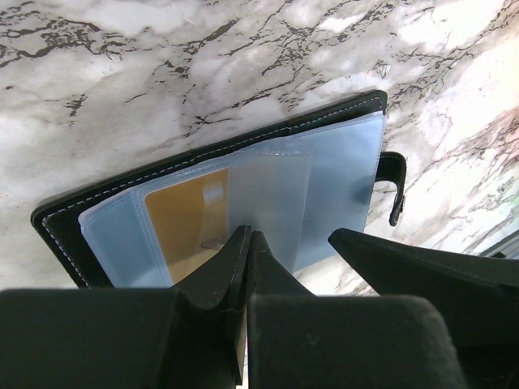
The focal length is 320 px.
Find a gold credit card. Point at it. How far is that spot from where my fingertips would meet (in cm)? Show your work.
Where the fingertips would meet: at (248, 238), depth ≈ 14.9 cm
Gold credit card: at (188, 211), depth ≈ 13.0 cm
Ahead = object depth − fingertip depth = 13.0 − 14.9 = -1.9 cm
Right of the fingertips ≈ -2.4 cm
Down from the fingertips ≈ -1.3 cm
Distance = √(ahead² + right² + down²) = √((-1.9)² + (-2.4)² + (-1.3)²) = 3.3 cm
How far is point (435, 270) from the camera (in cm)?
13.1
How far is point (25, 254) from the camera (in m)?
0.12
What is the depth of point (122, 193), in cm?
11.6
